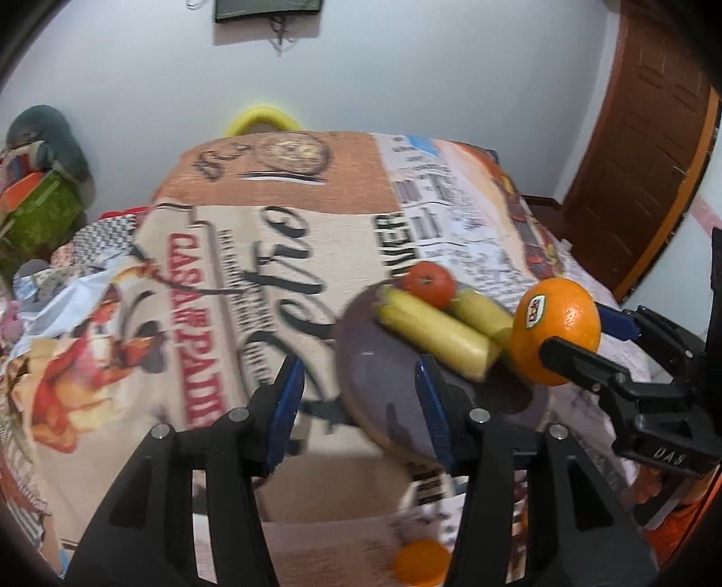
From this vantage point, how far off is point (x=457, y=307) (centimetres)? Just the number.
24.6
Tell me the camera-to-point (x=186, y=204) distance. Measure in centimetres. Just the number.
29.4
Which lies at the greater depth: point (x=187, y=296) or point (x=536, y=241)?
point (x=536, y=241)
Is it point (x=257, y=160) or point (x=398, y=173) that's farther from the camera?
point (x=398, y=173)
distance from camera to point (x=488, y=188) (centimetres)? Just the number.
40.3
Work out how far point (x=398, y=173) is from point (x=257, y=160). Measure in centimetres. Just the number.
22.1
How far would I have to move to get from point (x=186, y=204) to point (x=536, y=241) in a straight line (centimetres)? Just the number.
50.6
